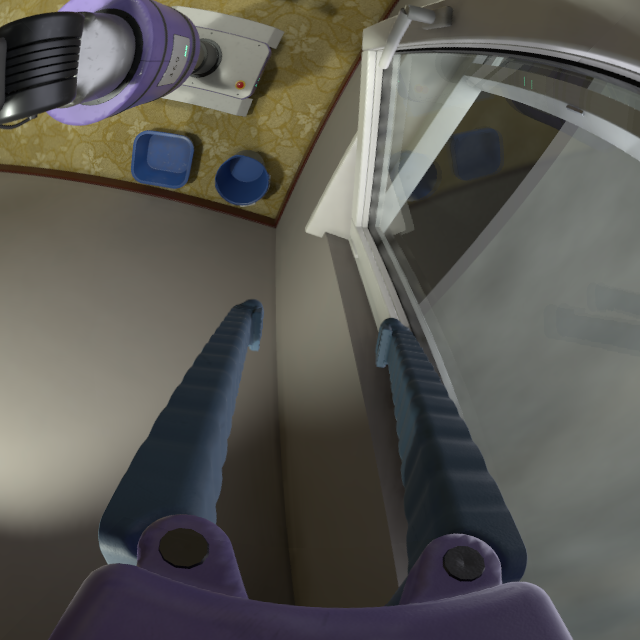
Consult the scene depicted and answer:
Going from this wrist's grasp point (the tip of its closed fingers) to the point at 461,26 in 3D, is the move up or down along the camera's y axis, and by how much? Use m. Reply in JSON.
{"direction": "up", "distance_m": 0.323}

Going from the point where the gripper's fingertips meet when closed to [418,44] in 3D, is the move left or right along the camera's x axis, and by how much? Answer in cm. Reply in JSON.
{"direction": "right", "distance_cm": 14.6}

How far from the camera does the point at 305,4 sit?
0.816m

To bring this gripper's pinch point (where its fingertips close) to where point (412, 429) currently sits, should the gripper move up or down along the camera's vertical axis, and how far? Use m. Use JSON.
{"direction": "down", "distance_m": 0.035}

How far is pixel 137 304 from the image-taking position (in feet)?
3.162

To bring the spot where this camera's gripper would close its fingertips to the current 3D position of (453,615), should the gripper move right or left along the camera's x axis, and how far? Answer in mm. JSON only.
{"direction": "right", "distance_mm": 18}

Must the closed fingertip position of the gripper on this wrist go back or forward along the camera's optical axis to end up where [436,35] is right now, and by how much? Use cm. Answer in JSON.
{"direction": "back", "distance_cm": 9.0}

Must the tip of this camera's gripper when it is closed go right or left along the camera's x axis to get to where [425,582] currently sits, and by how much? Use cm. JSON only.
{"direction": "right", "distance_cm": 1.8}

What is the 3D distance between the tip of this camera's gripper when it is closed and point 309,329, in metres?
0.561

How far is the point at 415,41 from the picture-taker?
26.3cm

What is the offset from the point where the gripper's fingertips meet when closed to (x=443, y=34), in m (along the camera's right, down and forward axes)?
(0.145, -0.348, -0.102)

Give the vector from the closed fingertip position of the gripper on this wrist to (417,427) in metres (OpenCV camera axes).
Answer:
(0.039, 0.031, -0.196)

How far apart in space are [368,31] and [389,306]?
2.078 feet

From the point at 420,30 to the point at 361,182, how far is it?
465 mm

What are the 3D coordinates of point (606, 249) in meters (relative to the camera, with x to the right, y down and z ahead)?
(1.893, -0.466, 1.213)

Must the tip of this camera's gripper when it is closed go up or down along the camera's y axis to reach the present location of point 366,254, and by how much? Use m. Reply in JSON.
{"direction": "up", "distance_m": 0.179}

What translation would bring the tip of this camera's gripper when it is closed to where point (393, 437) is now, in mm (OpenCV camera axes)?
(137, 208, 201)

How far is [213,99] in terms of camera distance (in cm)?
107.2

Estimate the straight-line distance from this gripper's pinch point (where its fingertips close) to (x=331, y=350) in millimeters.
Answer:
406

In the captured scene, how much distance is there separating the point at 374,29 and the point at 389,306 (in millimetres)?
609
